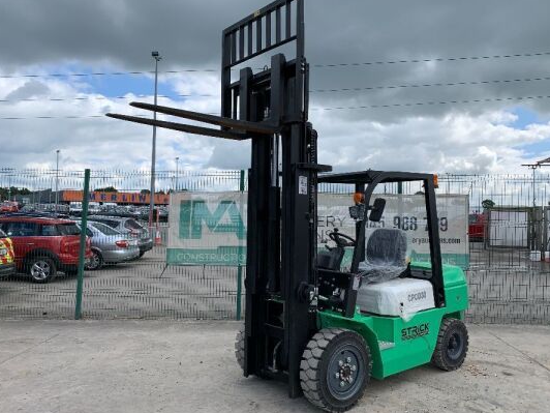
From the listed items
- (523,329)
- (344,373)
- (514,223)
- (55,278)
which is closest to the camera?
(344,373)

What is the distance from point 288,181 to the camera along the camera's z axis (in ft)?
15.4

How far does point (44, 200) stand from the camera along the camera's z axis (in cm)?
1650

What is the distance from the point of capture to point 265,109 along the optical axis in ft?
16.9

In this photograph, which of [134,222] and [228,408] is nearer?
[228,408]

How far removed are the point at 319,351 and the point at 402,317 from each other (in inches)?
42.9

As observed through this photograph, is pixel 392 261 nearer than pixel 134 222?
Yes

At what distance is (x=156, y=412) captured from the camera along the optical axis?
14.8 feet

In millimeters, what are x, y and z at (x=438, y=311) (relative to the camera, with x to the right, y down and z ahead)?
(1816, 1157, 5483)

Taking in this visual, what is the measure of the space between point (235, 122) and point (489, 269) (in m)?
6.97

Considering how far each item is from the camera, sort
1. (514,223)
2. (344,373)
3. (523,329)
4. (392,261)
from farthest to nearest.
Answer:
(514,223)
(523,329)
(392,261)
(344,373)

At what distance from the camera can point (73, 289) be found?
427 inches

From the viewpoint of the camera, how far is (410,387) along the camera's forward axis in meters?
5.15

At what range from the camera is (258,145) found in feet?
16.6

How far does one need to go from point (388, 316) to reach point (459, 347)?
1.50 meters

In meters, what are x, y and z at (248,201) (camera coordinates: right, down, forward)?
(-0.27, -0.05, 5.14)

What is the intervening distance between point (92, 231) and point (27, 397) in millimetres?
10715

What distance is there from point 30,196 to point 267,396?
51.5 feet

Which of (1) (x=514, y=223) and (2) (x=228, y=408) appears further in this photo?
(1) (x=514, y=223)

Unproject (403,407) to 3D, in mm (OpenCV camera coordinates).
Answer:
(1205, 1876, 4640)

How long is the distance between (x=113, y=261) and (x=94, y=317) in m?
5.60

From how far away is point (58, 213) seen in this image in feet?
57.7

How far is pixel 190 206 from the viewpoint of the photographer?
28.2 feet
